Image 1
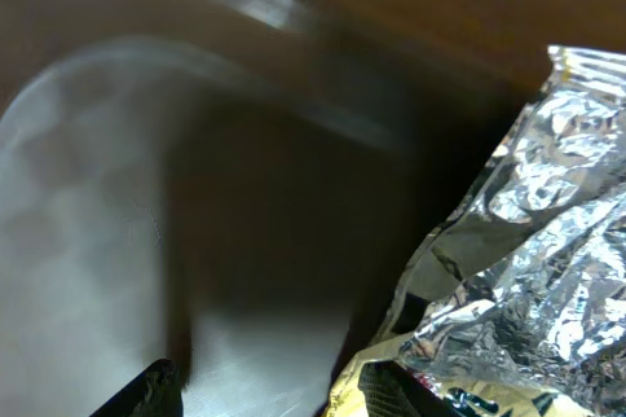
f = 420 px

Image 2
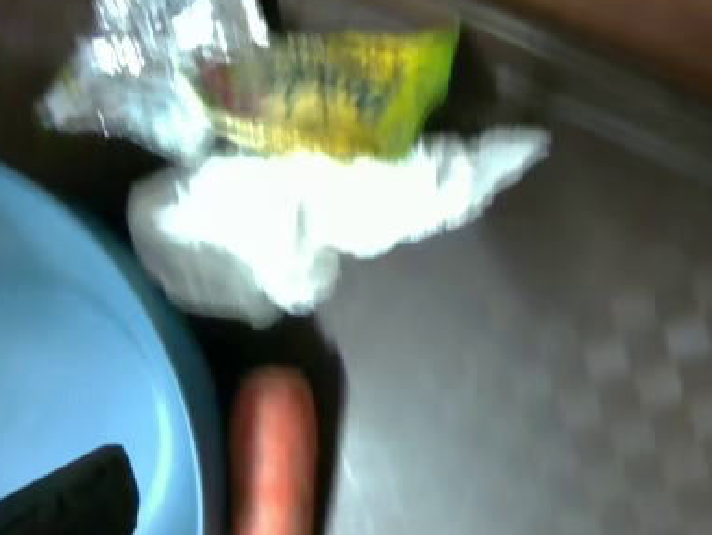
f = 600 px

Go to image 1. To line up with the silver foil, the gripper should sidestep right.
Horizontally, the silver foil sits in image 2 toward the left.
